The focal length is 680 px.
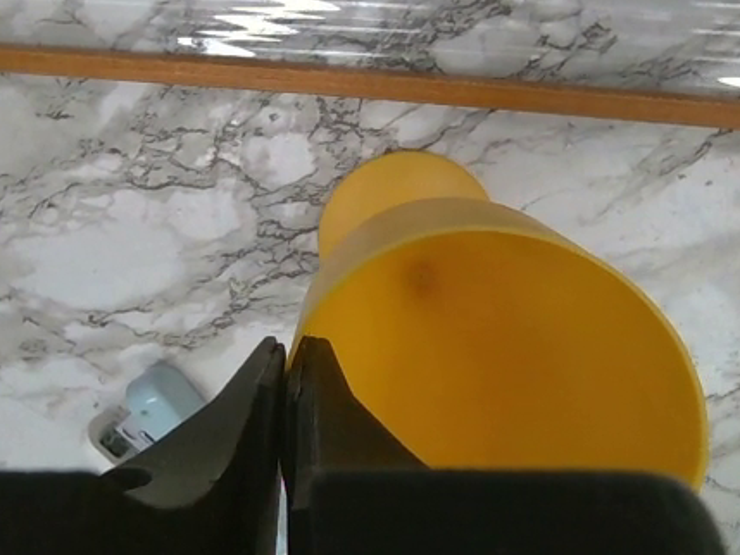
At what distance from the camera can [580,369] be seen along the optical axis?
16.8 centimetres

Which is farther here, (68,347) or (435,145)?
(68,347)

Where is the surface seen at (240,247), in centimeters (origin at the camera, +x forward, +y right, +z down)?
(29.5, -5.7, -1.3)

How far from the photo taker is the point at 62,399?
1.052 feet

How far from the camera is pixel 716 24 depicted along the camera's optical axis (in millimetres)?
262

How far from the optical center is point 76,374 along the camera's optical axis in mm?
317

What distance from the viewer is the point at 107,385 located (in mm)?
317

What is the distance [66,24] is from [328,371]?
229 millimetres

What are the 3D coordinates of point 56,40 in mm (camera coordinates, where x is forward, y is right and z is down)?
(274, -132, -100)

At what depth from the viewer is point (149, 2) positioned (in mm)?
268

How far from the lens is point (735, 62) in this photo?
26.5 cm

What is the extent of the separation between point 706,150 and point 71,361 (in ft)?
0.961

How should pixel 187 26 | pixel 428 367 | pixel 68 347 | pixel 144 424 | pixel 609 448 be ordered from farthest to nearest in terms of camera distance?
pixel 68 347
pixel 144 424
pixel 187 26
pixel 428 367
pixel 609 448

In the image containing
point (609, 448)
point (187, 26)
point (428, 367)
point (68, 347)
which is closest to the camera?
point (609, 448)

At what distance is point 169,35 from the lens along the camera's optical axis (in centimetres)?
27.1

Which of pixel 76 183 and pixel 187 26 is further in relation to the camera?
pixel 76 183

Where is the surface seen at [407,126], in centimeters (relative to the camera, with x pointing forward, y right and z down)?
(27.8, 1.5, -6.2)

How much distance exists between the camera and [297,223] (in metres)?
0.291

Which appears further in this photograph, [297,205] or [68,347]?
[68,347]

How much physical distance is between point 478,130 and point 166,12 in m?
0.136

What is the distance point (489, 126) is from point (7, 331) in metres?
0.241

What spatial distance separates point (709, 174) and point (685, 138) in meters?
0.018

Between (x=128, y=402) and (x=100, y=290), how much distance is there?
5.4cm
